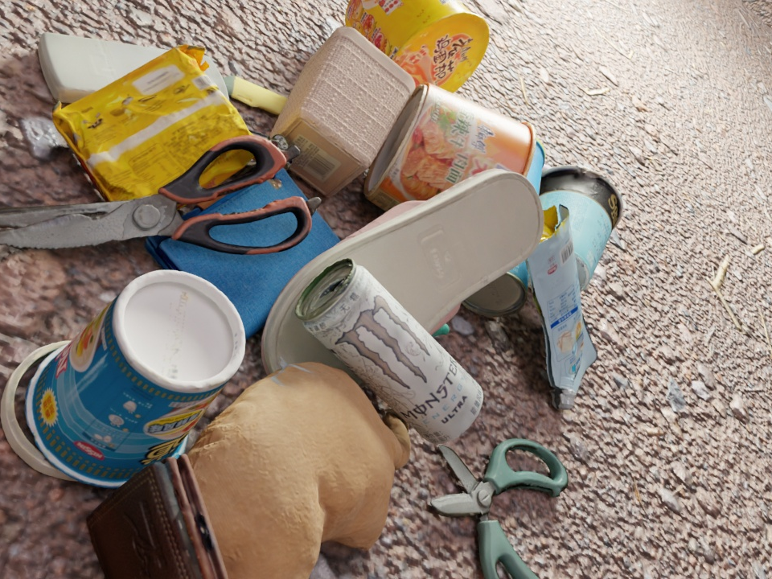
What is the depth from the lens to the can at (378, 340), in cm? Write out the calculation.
Edges: (314, 278), (465, 430)
True size across the line of sight ≈ 15.3 cm
Size in the image = √((465 − 314)² + (430 − 278)²) = 214 px
Focal length ≈ 740 px
Depth = focal length × true size / size in the image = 740 × 15.3 / 214 = 52.9 cm
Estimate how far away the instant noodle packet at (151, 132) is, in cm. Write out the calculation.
Edges: (85, 170), (229, 99)
True size across the line of sight ≈ 11.9 cm
Size in the image = √((229 − 85)² + (170 − 99)²) = 161 px
Depth = focal length × true size / size in the image = 740 × 11.9 / 161 = 54.7 cm
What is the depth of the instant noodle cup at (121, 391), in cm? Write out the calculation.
Edges: (48, 462), (231, 301)
True size across the line of sight ≈ 13.5 cm
Size in the image = √((231 − 48)² + (462 − 301)²) = 244 px
Depth = focal length × true size / size in the image = 740 × 13.5 / 244 = 40.9 cm
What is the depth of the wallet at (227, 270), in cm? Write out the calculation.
Edges: (287, 170), (194, 274)
True size across the line of sight ≈ 10.7 cm
Size in the image = √((287 − 194)² + (274 − 170)²) = 140 px
Depth = focal length × true size / size in the image = 740 × 10.7 / 140 = 56.6 cm
